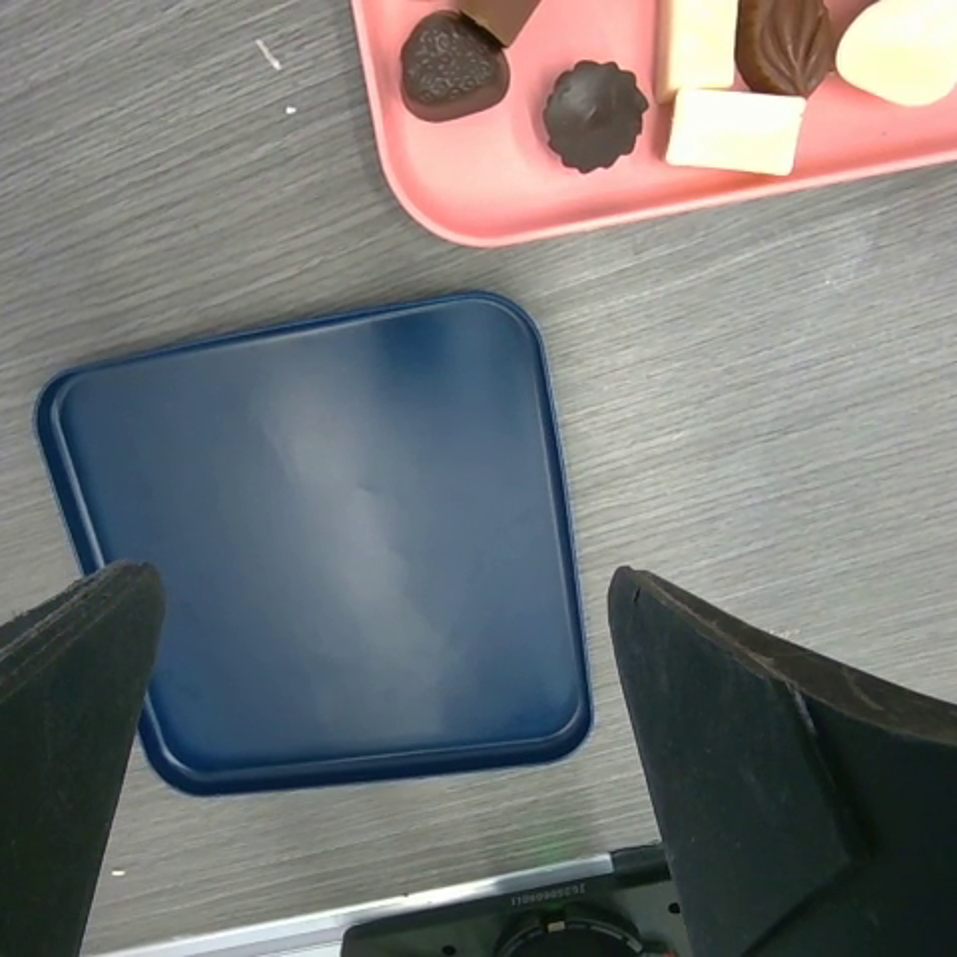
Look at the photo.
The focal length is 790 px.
### In the left-right direction, how far is the pink tray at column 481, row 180 from the fingers? Measure in cm. Roughly is fine.
Just about 3 centimetres to the right.

### left/right distance from the fingertips to the blue lid
Measure in cm. Roughly is fine.
2 centimetres to the left to line up with the blue lid.

